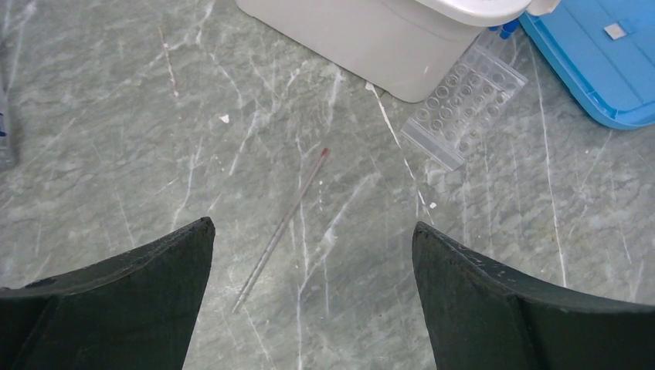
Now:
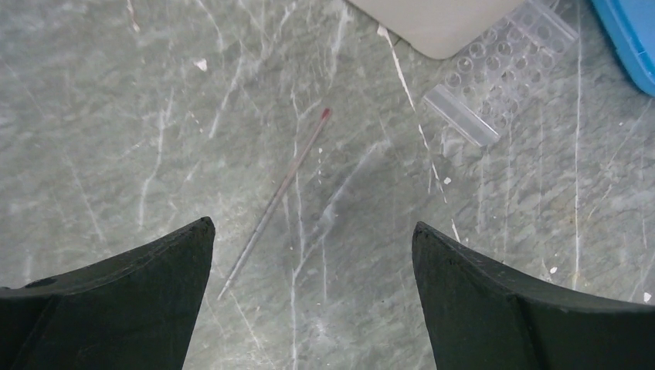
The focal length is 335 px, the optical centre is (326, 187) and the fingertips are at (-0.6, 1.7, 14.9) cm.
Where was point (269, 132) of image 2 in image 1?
[278, 169]
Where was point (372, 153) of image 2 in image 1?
[365, 183]
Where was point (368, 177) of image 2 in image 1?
[363, 204]
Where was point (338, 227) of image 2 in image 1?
[337, 247]
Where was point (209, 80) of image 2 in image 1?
[230, 130]
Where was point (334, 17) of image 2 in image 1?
[330, 78]
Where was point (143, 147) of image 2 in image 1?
[176, 184]
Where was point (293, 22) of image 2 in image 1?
[297, 83]
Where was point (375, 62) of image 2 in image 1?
[364, 110]
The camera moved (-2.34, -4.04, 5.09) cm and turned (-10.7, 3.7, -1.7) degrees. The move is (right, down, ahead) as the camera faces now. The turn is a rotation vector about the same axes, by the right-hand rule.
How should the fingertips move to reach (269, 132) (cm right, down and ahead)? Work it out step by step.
Same point in image 1: (278, 169)
Lens distortion: small
With the camera's turn undone = (278, 169) rotated by (10.7, -3.7, 1.7) degrees = (255, 102)
Parallax in y = 102 - 132 = -30 px
Pixels from centre = 102 - 187 = -85 px
Depth = (focal length * move down - pixels from centre * move ahead) / parallax = (335 * (-4.04) - (-85) * 5.09) / (-30) = (-1353.4 - (-432.65)) / (-30) = -920.75 / (-30) = 30.7 cm
Right of the camera = (x - centre x) * depth / focal length = (269 - 326) * 30.7 / 335 = -5.2 cm
Down from the camera = (y - centre y) * depth / focal length = (132 - 187) * 30.7 / 335 = -5.0 cm
From the fingertips = (right, down, depth) - fingertips = (-5.2, -5.0, 30.7) - (-0.6, 1.7, 14.9) = (-4.6, -6.7, 15.8) cm
Is that point where the fingertips would close? no
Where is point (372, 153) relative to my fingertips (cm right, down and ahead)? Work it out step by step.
Same point in image 1: (365, 183)
Lens distortion: small
With the camera's turn undone = (365, 183) rotated by (10.7, -3.7, 1.7) degrees = (345, 121)
Parallax in y = 121 - 153 = -32 px
Pixels from centre = 121 - 187 = -66 px
Depth = (focal length * move down - pixels from centre * move ahead) / parallax = (335 * (-4.04) - (-66) * 5.09) / (-32) = (-1353.4 - (-335.94)) / (-32) = -1017.46 / (-32) = 31.8 cm
Right of the camera = (x - centre x) * depth / focal length = (372 - 326) * 31.8 / 335 = 4.4 cm
Down from the camera = (y - centre y) * depth / focal length = (153 - 187) * 31.8 / 335 = -3.2 cm
From the fingertips = (right, down, depth) - fingertips = (4.4, -3.2, 31.8) - (-0.6, 1.7, 14.9) = (5.0, -4.9, 16.9) cm
Is that point where the fingertips would close? no
